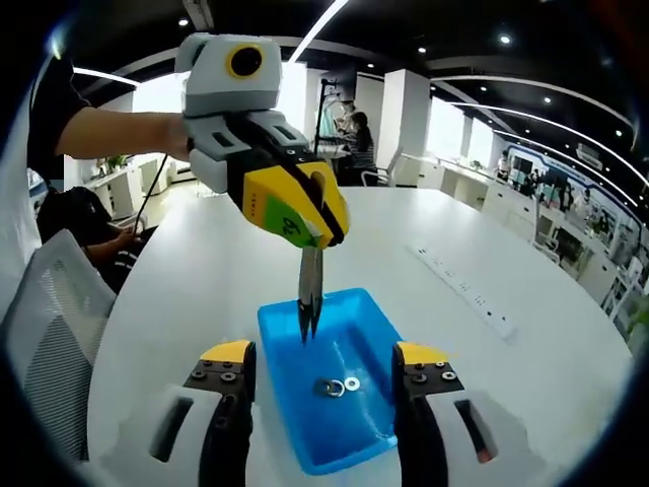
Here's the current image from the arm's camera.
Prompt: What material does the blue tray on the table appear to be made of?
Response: Plastic

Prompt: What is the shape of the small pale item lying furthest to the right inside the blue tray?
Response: It is a flat ring with a hole in its centre.

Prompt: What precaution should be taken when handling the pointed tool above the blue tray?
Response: Keep fingers away from the tips

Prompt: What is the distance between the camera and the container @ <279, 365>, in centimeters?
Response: 19.3 cm

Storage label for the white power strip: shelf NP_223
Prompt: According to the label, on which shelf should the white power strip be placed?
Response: Shelf NP_223

